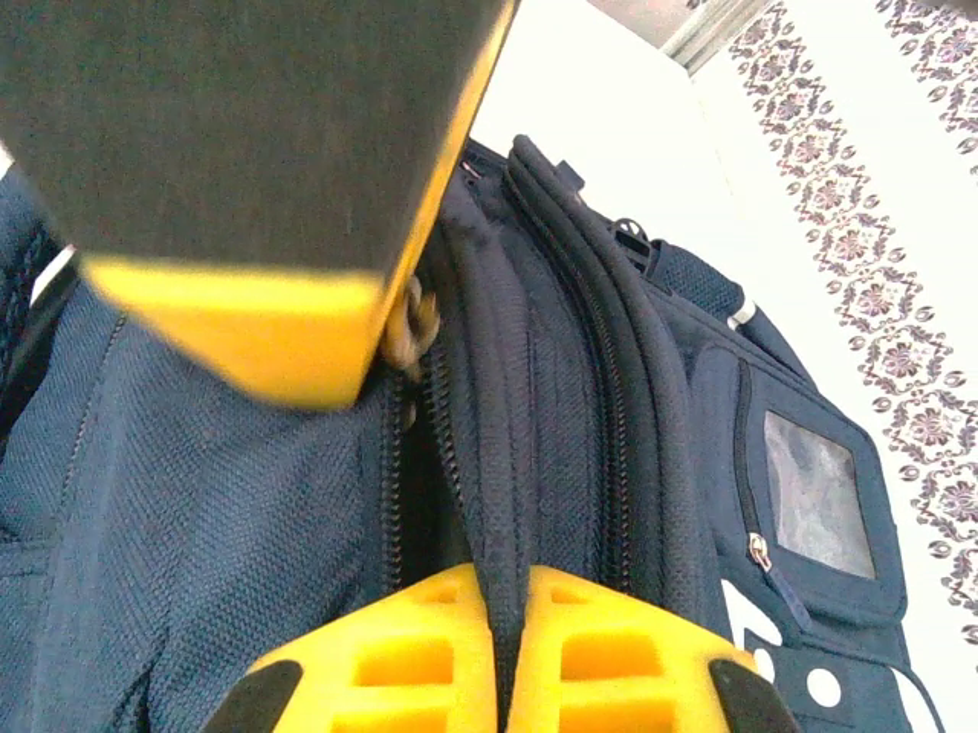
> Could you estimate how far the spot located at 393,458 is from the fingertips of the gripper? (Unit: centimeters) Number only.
3.0
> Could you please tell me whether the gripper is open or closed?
Closed on the fabric
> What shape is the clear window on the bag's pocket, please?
Roughly rectangular
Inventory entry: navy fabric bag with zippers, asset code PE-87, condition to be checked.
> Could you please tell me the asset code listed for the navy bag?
PE-87
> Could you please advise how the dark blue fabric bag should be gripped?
Gently, by a fold of fabric
